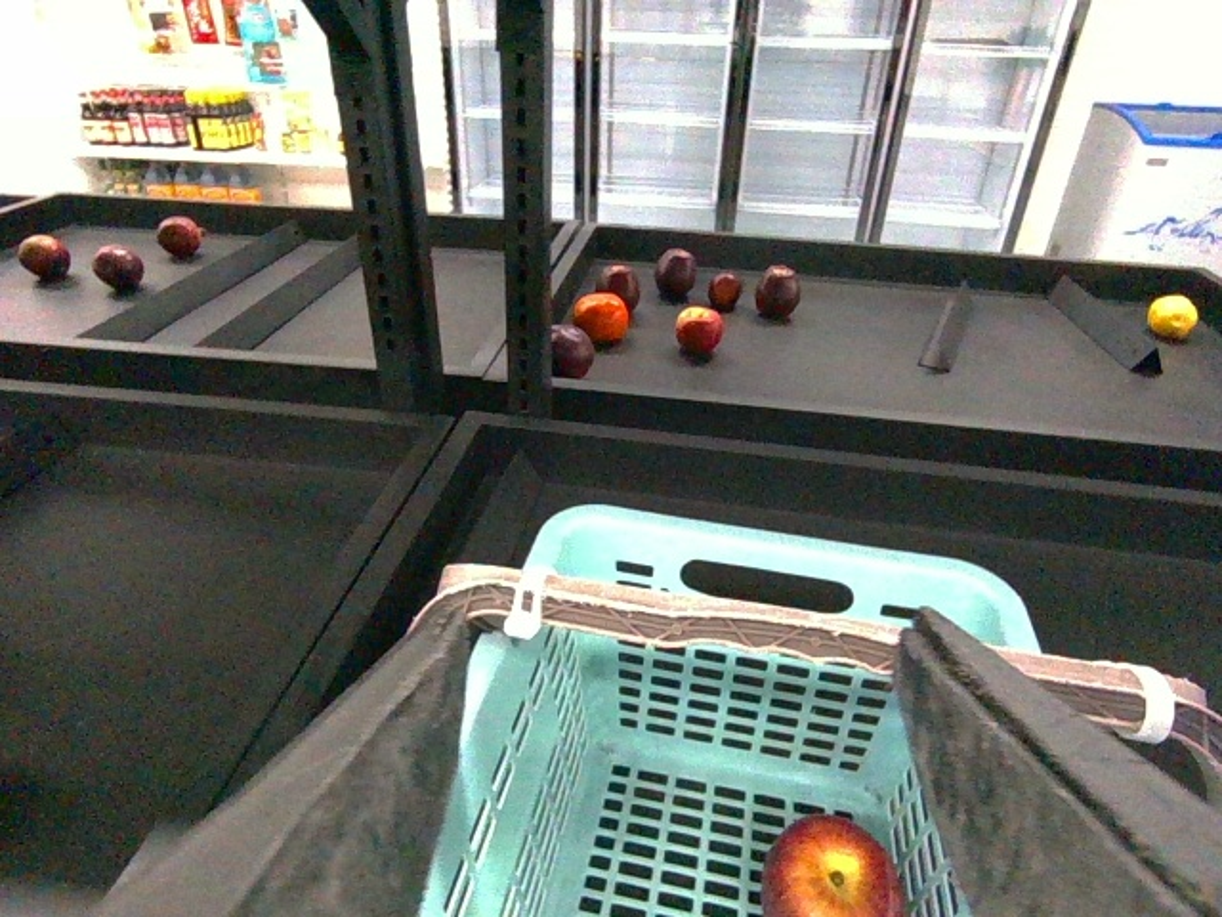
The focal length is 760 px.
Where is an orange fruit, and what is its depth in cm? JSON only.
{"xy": [600, 314], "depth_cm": 118.3}
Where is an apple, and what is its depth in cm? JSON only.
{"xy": [825, 868], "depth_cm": 42.0}
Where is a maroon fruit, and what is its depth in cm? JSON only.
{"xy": [676, 266], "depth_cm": 140.7}
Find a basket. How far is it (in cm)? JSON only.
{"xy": [631, 782], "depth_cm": 53.9}
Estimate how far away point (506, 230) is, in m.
0.735
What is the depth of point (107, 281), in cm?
131.1
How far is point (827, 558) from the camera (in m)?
0.448
